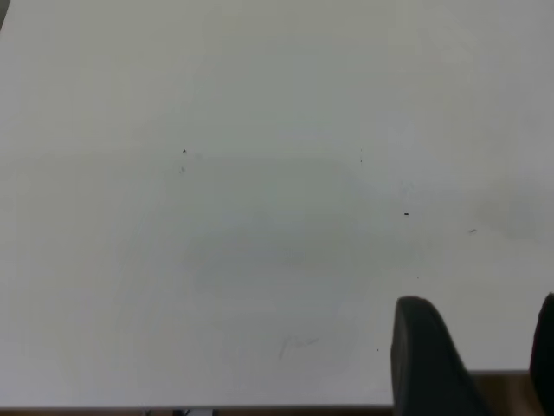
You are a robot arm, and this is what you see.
(1) Guess how far the spot at pixel (x=323, y=380) is from the lens. [centimeters] Return JSON.
Solution: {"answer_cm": 40.9}
(2) what is distance of the spot at pixel (x=185, y=262) to the camera
[centimeters] Return JSON.
Solution: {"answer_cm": 45.4}
(3) How far away from the viewer does the spot at pixel (x=486, y=285) sit, in centimeters? Return JSON.
Solution: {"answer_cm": 44.0}
(4) Give me the range from the camera to the spot at pixel (x=131, y=191). [centimeters] Return JSON.
Solution: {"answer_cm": 48.4}
(5) quick check: the spot at pixel (x=383, y=317) or the spot at pixel (x=221, y=103) closer to cam? Return JSON.
Solution: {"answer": "spot at pixel (x=383, y=317)"}
(6) Give the depth of the spot at pixel (x=120, y=41) relative to the camera. [centimeters] Return JSON.
Solution: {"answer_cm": 56.3}
(7) How far from the spot at pixel (x=185, y=262) is the spot at pixel (x=221, y=103), in centimeters? Return JSON.
Solution: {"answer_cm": 16.9}
